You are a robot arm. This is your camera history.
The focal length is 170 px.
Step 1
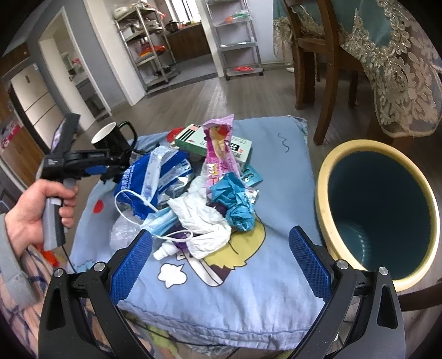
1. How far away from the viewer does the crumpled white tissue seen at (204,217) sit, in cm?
Roughly 21 cm from the viewpoint.
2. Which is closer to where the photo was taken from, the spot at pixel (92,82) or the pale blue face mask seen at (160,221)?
That's the pale blue face mask seen at (160,221).
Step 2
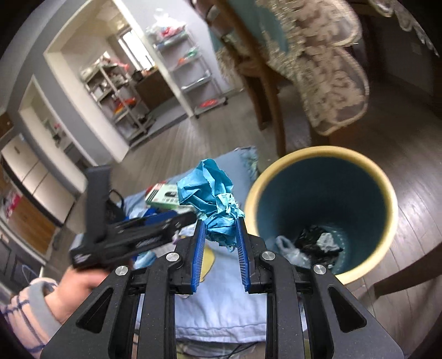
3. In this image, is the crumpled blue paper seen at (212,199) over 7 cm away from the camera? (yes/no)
Yes.
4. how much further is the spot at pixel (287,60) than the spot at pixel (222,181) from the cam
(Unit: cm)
Around 13 cm, I think.
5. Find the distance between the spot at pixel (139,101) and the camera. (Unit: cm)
About 229 cm from the camera.
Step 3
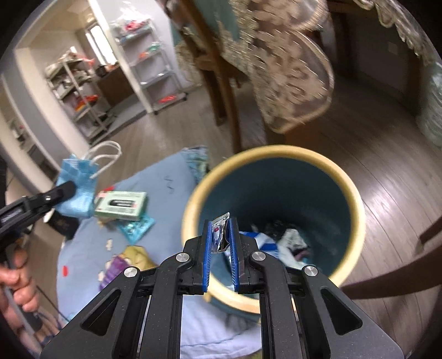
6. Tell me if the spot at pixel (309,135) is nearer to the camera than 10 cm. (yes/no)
No.
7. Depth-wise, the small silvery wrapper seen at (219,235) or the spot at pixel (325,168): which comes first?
The small silvery wrapper seen at (219,235) is the nearer one.
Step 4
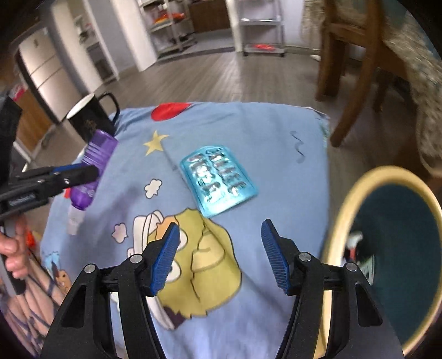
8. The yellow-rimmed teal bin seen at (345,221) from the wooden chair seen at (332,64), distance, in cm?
Roughly 72 cm in a straight line.
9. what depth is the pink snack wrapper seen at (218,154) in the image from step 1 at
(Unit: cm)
25 cm, roughly.
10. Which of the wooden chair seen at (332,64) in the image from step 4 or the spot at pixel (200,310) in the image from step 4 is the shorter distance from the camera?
It looks like the spot at pixel (200,310) in the image from step 4 is nearer.
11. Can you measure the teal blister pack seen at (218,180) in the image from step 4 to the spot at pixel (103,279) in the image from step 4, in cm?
About 16 cm.
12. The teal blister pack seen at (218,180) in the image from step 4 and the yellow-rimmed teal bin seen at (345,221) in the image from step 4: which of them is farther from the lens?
The teal blister pack is more distant.
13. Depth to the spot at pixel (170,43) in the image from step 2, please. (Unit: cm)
108 cm or so.
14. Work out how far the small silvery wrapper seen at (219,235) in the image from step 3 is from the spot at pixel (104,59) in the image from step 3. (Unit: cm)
Best guess: 443 cm.
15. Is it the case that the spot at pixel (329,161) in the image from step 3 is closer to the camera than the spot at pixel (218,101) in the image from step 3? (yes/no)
Yes.
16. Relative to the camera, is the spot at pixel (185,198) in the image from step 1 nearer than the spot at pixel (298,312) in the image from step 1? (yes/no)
No.
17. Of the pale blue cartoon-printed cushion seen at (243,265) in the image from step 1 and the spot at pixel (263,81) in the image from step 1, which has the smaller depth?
Looks like the pale blue cartoon-printed cushion seen at (243,265) in the image from step 1.
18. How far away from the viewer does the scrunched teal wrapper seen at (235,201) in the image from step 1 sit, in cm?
21 cm or so.
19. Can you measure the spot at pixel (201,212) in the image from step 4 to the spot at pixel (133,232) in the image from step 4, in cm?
Best guess: 10 cm.
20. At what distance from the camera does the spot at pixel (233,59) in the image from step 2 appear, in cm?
That's 69 cm.
